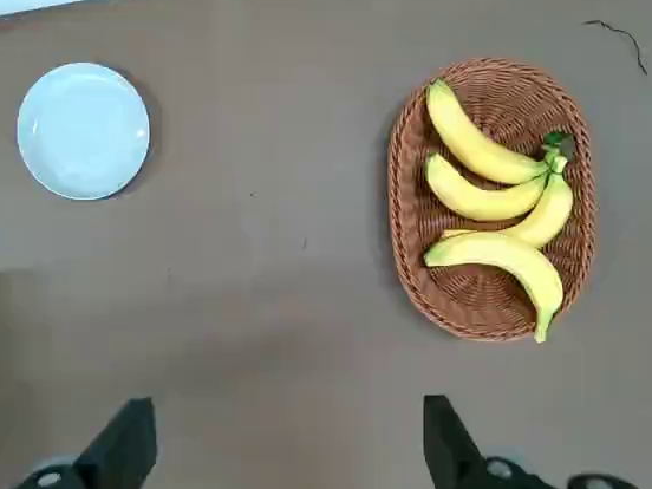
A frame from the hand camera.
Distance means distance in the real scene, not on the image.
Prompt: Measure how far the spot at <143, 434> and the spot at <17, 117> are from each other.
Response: 67.7 cm.

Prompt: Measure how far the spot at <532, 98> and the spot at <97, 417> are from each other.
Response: 74.0 cm.

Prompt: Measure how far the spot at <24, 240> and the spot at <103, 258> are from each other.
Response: 11.9 cm.

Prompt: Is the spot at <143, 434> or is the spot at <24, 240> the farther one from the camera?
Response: The spot at <24, 240>.

